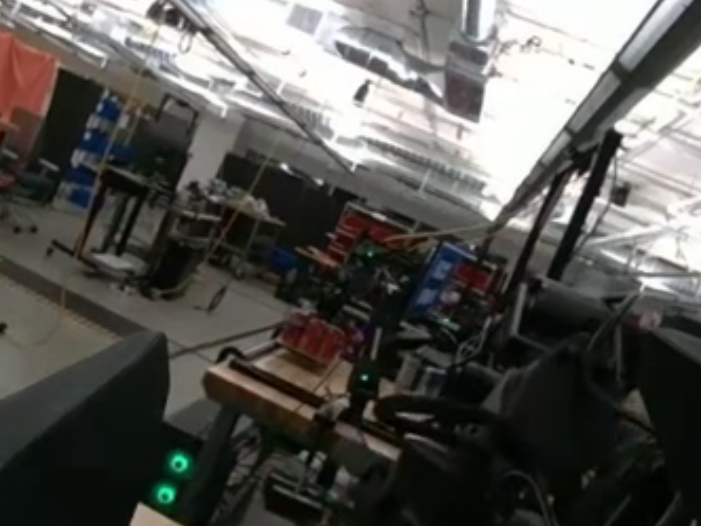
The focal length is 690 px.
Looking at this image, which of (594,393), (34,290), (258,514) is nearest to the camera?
(594,393)

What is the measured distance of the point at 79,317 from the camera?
4635 mm

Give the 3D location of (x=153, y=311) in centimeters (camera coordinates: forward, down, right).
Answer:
(531.0, 37.3, -153.2)

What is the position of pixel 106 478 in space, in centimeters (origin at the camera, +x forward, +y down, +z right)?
(8.6, 2.7, -3.0)

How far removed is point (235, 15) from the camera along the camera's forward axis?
5.511 meters

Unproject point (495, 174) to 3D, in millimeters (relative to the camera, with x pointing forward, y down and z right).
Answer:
(5450, -710, 1150)

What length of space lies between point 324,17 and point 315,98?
67.1 centimetres

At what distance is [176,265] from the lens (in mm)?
5815

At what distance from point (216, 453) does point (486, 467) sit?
173.8cm

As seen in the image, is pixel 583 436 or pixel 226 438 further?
pixel 226 438

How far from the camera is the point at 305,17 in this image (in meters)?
5.343

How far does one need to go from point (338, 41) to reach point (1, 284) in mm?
3034

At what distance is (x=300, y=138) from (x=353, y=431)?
4211 mm

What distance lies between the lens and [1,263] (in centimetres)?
506.6

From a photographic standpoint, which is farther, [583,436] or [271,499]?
[271,499]

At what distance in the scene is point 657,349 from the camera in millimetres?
104

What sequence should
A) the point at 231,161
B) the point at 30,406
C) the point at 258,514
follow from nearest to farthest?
the point at 30,406 < the point at 258,514 < the point at 231,161

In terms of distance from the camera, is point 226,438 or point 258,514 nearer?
point 226,438

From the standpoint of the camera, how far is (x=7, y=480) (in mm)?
65

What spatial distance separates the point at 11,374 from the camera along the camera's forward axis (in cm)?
339.2

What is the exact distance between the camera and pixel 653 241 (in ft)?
17.842

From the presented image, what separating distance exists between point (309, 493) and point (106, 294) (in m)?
3.017

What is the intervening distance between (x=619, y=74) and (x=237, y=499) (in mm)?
2293
